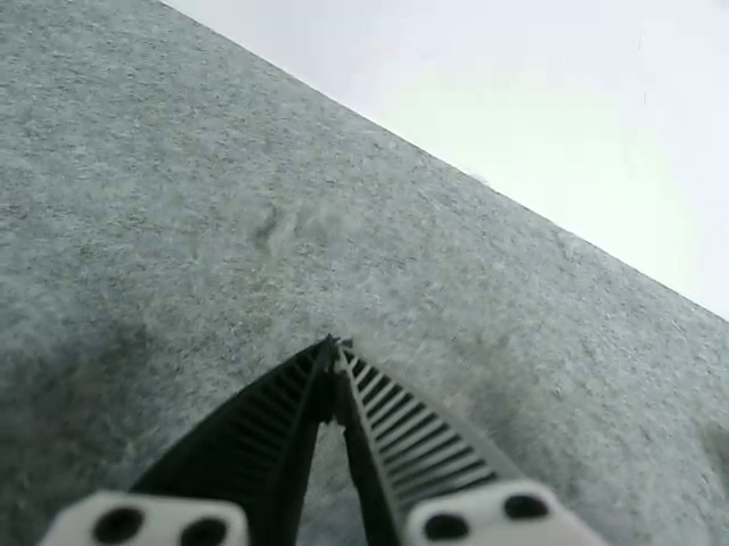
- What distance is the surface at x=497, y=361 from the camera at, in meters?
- ~0.300 m
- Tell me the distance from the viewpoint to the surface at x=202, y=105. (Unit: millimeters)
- ~354 mm
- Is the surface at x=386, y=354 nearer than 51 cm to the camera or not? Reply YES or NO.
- YES
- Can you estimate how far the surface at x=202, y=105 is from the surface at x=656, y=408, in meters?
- ~0.363 m
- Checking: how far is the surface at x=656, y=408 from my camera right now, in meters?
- ~0.333 m
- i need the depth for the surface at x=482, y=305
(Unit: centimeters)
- ~33.1 cm
